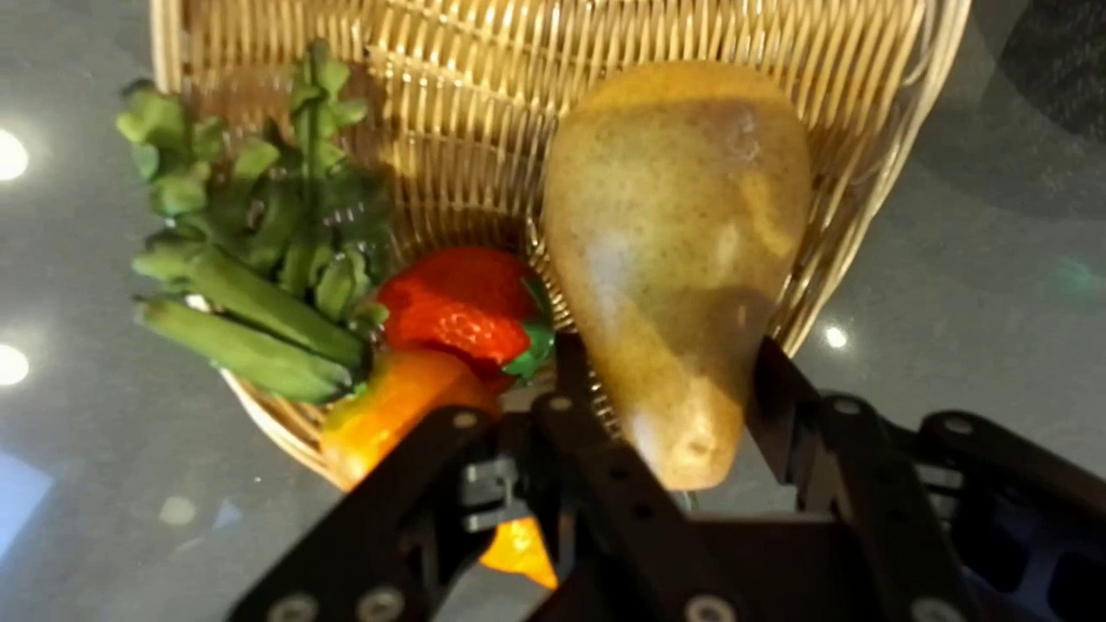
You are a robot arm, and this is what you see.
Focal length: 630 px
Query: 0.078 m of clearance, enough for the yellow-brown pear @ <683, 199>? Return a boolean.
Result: true
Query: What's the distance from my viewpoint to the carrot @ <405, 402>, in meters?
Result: I'd estimate 0.138 m.
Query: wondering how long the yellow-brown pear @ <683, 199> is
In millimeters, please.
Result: around 80 mm
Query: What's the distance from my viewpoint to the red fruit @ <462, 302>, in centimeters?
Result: Close to 16.3 cm.
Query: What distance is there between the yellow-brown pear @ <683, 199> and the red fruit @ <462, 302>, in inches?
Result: Around 2.5 in.
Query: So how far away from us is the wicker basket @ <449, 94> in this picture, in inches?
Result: Close to 6.9 in.
